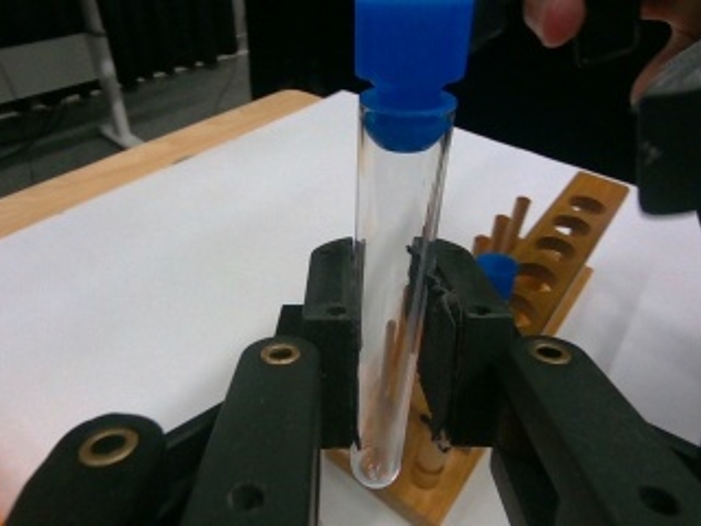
What's the z-distance of pixel (1,132) from the camera, in metres?
1.835

Check the photo: how much farther is the wooden rack seen at (546,253) than the blue cap seen at (404,115), in metres?
0.209

Give the depth of pixel (110,325) relative to the camera. (Unit: metres)
0.314

Depth estimate for pixel (263,58), please. (Unit: metres)
1.506

I'm wondering how far the wooden rack seen at (546,253) is from the blue cap seen at (404,115). (Unit: metres)
0.234

How far is pixel (1,132) located from pixel (222,248), in metres?
1.994

Please compare pixel (222,244) and pixel (472,364) and say which is nearer to the camera.
pixel (472,364)

